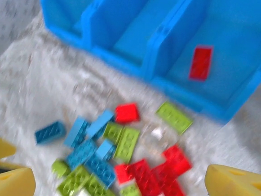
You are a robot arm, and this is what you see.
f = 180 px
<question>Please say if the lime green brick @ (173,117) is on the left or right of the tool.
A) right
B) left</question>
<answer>A)</answer>
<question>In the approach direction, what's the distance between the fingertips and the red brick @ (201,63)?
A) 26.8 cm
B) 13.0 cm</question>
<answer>A)</answer>
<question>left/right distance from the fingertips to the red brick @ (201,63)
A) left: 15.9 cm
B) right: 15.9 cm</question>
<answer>B)</answer>
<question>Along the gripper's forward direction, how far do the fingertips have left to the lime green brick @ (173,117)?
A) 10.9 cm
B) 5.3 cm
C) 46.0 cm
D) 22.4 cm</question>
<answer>D)</answer>
